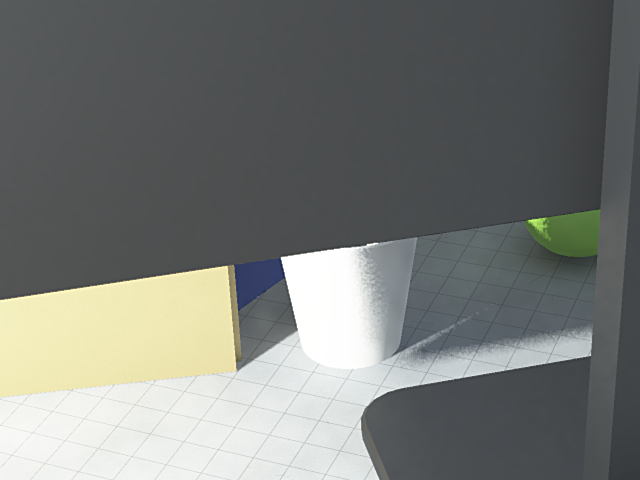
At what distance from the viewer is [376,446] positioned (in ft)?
2.145

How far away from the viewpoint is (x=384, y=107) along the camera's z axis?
20.38 inches

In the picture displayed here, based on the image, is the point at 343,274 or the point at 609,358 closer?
the point at 609,358

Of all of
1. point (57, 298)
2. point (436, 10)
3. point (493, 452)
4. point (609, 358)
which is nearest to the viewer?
point (436, 10)

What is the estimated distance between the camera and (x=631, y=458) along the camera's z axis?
1.942 ft

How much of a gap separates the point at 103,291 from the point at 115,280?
169mm

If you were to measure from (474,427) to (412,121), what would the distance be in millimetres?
194

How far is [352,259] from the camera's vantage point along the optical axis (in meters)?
0.681

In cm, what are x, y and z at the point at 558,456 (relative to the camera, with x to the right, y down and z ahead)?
(10.6, 9.7, 64.2)

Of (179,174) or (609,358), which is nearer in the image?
(179,174)

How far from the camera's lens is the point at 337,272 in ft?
2.251

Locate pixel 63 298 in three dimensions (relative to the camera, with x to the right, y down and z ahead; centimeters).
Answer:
(-12.3, 2.8, 69.2)

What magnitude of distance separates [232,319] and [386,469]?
0.126 metres

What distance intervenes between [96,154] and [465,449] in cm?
24.1

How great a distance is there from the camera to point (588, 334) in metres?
0.742

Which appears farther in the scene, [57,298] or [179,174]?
[57,298]

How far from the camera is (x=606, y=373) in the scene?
0.578 metres

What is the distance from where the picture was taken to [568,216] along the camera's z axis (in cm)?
77.6

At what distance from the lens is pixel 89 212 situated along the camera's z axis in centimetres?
51.1

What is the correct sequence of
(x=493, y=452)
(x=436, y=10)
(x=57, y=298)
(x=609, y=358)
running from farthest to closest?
(x=57, y=298)
(x=493, y=452)
(x=609, y=358)
(x=436, y=10)

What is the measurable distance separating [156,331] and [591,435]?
8.78 inches

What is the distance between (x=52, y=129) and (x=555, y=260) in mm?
389

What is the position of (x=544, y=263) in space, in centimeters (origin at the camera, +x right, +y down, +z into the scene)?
(12.6, 1.3, 80.5)
